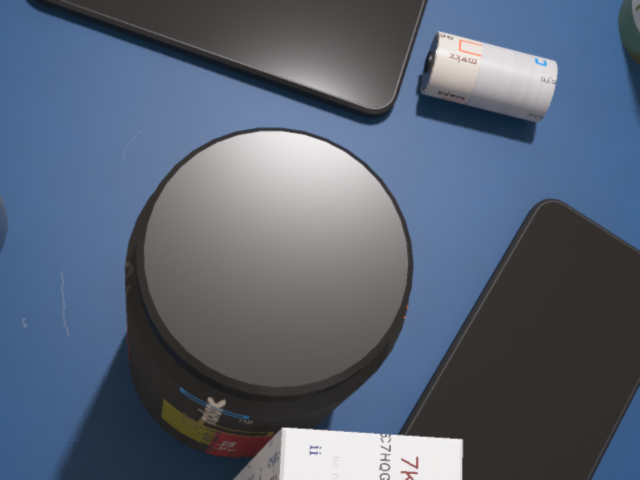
Query: I need to know: is the battery seen at [489, 77] nearer the camera than the jar seen at [262, 288] is? Yes or no?
Result: No.
Query: What is the depth value of pixel [538, 69]?
Result: Approx. 0.455 meters.
Query: So how far away from us is pixel [217, 70] in this picture?
Result: Approx. 0.462 meters.
Query: Along the viewing direction, how far away is pixel [157, 408]?
Result: Approx. 0.380 meters.
Query: How far is the jar seen at [262, 288] away from the battery seen at [489, 77]?
Result: Approx. 0.190 meters.
Query: Is pixel [477, 429] at less than 0.3 meters from the camera? Yes or no?
Result: No.
